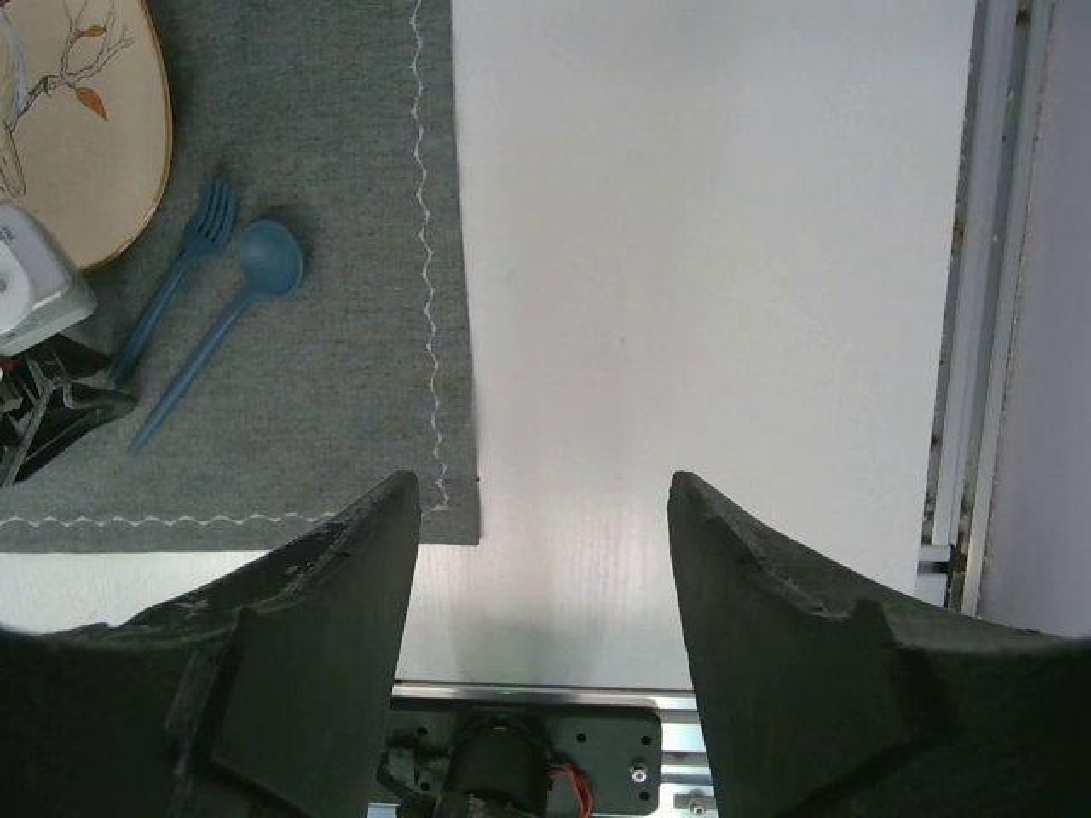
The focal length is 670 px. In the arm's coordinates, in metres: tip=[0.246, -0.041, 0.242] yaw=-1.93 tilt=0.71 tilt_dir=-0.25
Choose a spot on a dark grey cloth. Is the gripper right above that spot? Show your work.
Dark grey cloth: pixel (319, 103)
Going straight down, the gripper lands at: (579, 361)
Error right in the picture ≈ -0.145 m
Error up in the picture ≈ 0.141 m
Picture right, in the arm's axes = (cos(yaw), sin(yaw)) = (cos(-1.93), sin(-1.93)) = (-0.352, -0.936)
Picture up, in the arm's axes = (-sin(yaw), cos(yaw)) = (0.936, -0.352)
Move = error right × picture right + error up × picture up = -0.145 × (-0.352, -0.936) + 0.141 × (0.936, -0.352) = (0.183, 0.086) m
Target = tip + move = (0.246, -0.041) + (0.183, 0.086) = (0.429, 0.045) m
Length of the move = √(0.183² + 0.086²) = 0.202 m
Lined up (within 0.02 m)? 0.202 ≥ 0.02, so no
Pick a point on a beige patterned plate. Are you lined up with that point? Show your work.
Beige patterned plate: pixel (86, 101)
Going straight down, the gripper lands at: (579, 361)
Error right in the picture ≈ -0.272 m
Error up in the picture ≈ 0.140 m
Picture right, in the arm's axes = (cos(yaw), sin(yaw)) = (cos(-1.93), sin(-1.93)) = (-0.352, -0.936)
Picture up, in the arm's axes = (-sin(yaw), cos(yaw)) = (0.936, -0.352)
Move = error right × picture right + error up × picture up = -0.272 × (-0.352, -0.936) + 0.140 × (0.936, -0.352) = (0.227, 0.205) m
Target = tip + move = (0.246, -0.041) + (0.227, 0.205) = (0.473, 0.164) m
Length of the move = √(0.227² + 0.205²) = 0.306 m
Lined up (within 0.02 m)? 0.306 ≥ 0.02, so no
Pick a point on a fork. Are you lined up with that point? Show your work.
Fork: pixel (207, 237)
Going straight down, the gripper lands at: (579, 361)
Error right in the picture ≈ -0.215 m
Error up in the picture ≈ 0.069 m
Picture right, in the arm's axes = (cos(yaw), sin(yaw)) = (cos(-1.93), sin(-1.93)) = (-0.352, -0.936)
Picture up, in the arm's axes = (-sin(yaw), cos(yaw)) = (0.936, -0.352)
Move = error right × picture right + error up × picture up = -0.215 × (-0.352, -0.936) + 0.069 × (0.936, -0.352) = (0.140, 0.177) m
Target = tip + move = (0.246, -0.041) + (0.140, 0.177) = (0.386, 0.136) m
Length of the move = √(0.140² + 0.177²) = 0.226 m
Lined up (within 0.02 m)? 0.226 ≥ 0.02, so no
